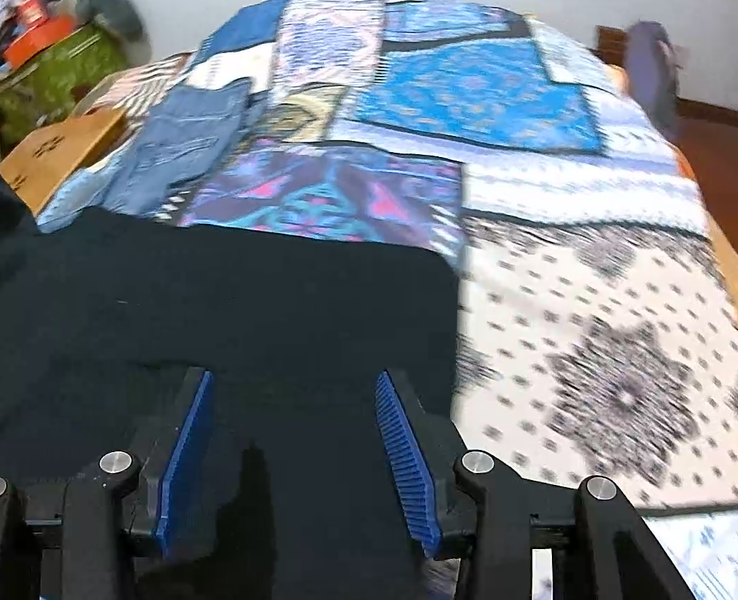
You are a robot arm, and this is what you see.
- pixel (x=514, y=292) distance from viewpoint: 26.3 cm
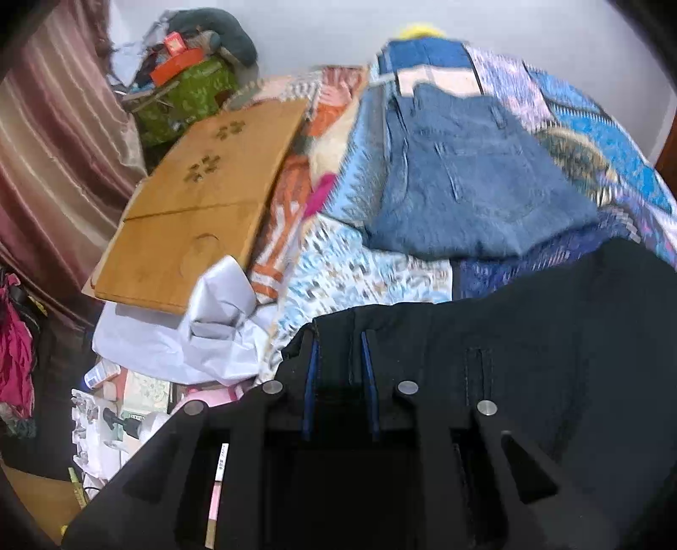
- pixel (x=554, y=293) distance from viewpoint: 12.3 cm
